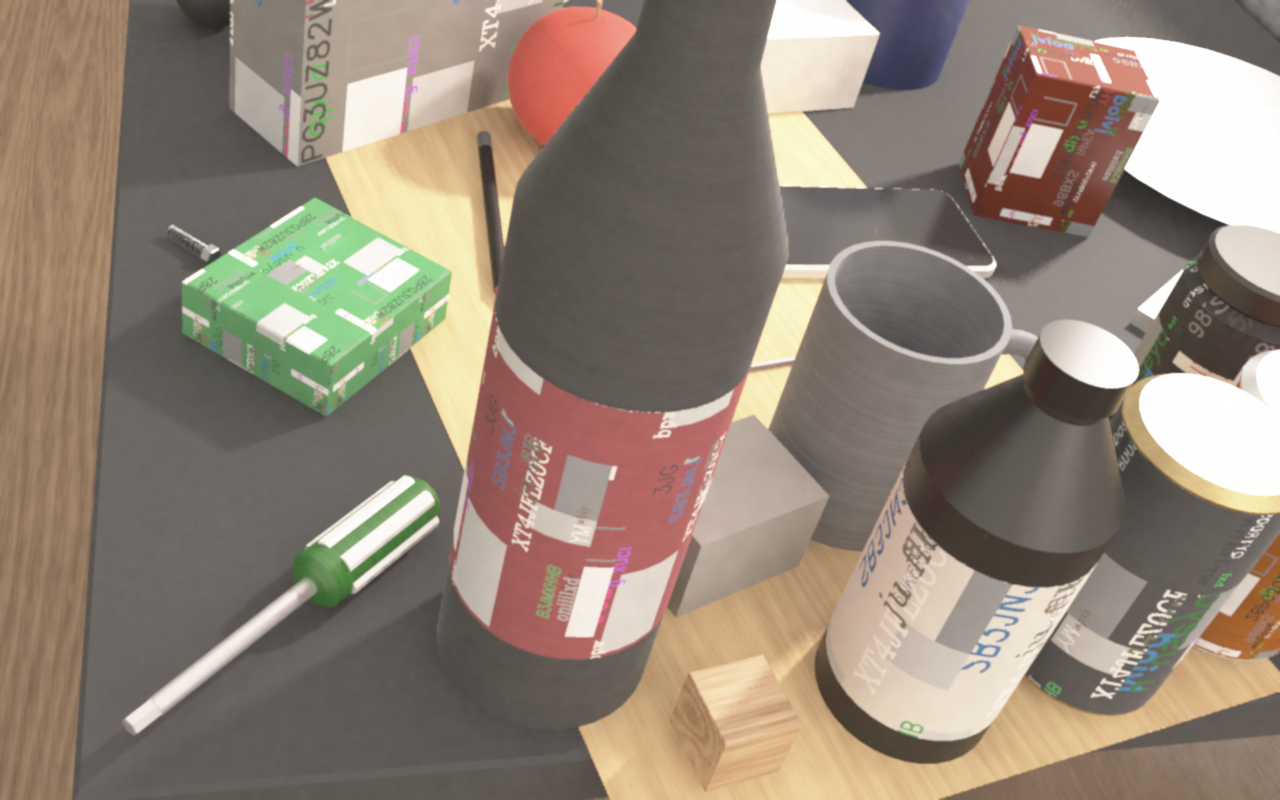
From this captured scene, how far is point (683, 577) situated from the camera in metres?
0.503

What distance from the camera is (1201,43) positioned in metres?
1.022

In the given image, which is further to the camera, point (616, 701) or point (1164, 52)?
point (1164, 52)

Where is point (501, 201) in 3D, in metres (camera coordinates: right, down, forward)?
(-0.069, -0.099, 0.688)

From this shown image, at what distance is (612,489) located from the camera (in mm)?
389

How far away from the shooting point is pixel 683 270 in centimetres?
34.3

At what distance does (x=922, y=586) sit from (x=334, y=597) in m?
0.199

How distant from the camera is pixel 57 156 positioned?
205.1 centimetres

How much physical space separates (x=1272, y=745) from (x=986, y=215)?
1.860ft

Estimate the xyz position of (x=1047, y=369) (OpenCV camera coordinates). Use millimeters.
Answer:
(118, -9, 400)

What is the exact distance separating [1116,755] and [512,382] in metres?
1.051

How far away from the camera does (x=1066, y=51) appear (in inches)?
29.18

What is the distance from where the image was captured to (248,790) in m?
0.432

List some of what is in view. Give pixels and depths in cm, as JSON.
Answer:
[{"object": "mug", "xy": [878, 384], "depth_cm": 50.4}]

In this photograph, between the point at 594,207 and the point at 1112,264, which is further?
the point at 1112,264

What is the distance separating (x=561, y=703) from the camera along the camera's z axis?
45.8cm

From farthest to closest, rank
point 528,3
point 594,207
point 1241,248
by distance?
point 528,3
point 1241,248
point 594,207

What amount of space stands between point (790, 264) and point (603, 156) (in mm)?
357
